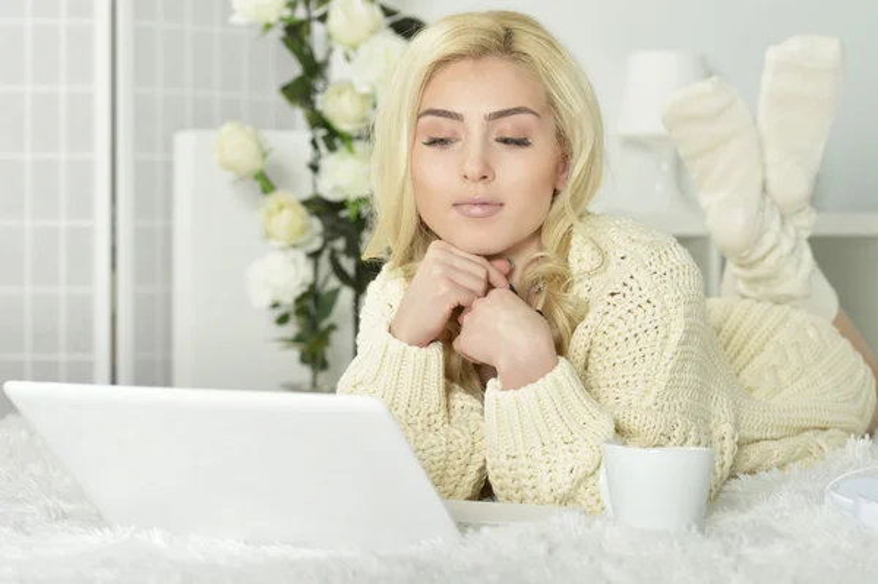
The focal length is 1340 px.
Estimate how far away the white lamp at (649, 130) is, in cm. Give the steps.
Edge pixels: (674, 49), (652, 212)
Real span ~ 39.2 cm
Span in pixels = sqrt((674 - 652)**2 + (212 - 49)**2) = 164 px
Distance = focal length * real span / span in pixels = 1340 * 39.2 / 164 = 320.3 cm
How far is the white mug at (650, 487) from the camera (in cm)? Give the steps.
Edge pixels: (601, 485), (711, 485)
Real span ~ 9.2 cm
Span in pixels = 711 - 601 = 110 px
Distance = focal length * real span / span in pixels = 1340 * 9.2 / 110 = 112.1 cm
